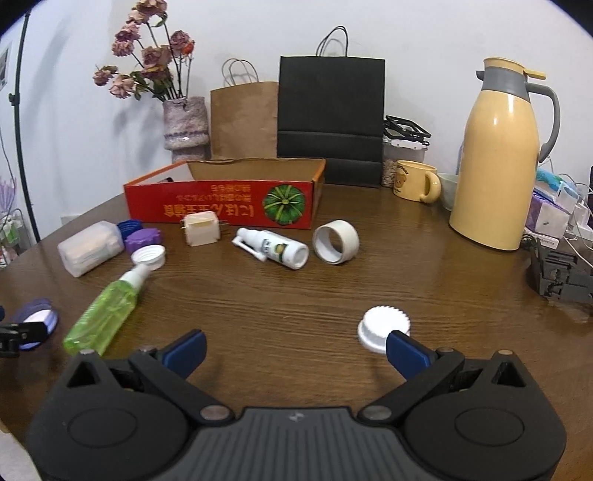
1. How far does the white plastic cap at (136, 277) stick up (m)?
0.027 m
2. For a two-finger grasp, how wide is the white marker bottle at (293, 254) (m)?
0.029 m
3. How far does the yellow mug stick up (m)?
0.074 m
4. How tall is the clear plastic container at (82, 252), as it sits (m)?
0.043 m
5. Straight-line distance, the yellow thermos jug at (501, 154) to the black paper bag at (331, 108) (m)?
0.407 m
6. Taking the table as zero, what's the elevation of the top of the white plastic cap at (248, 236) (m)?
0.025 m
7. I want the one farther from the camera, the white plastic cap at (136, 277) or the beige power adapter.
The beige power adapter
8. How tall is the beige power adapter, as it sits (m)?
0.035 m
